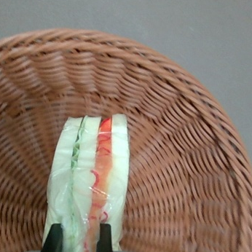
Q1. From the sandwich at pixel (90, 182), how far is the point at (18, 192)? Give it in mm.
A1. About 110 mm.

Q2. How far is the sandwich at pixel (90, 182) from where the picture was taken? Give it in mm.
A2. About 162 mm.

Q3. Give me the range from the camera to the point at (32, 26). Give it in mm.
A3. About 248 mm.

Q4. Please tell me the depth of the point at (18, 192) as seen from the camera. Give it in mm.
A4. About 239 mm.

